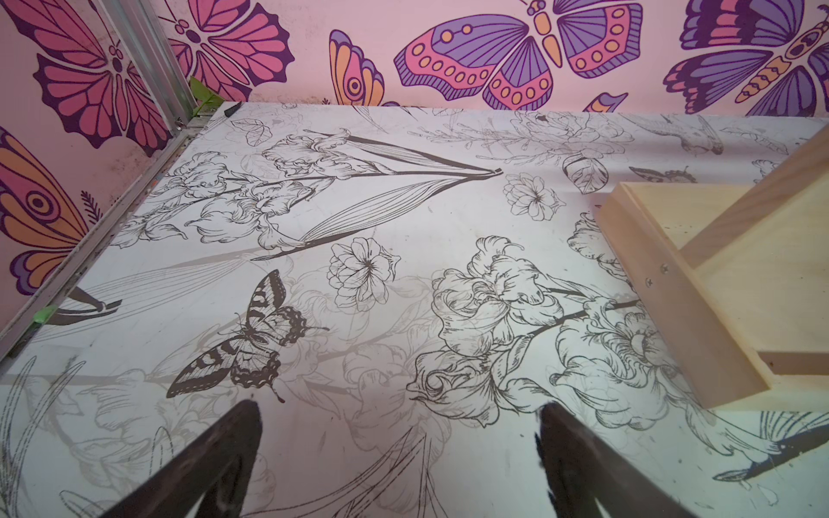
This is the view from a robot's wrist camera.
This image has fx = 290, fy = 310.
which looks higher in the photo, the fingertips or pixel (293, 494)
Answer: The fingertips
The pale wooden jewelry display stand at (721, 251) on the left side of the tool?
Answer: No
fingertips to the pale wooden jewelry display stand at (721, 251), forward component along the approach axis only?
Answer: 95 mm
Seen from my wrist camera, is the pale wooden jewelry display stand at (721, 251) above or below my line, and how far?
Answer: Up 10 mm
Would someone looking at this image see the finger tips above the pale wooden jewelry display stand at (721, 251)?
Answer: No
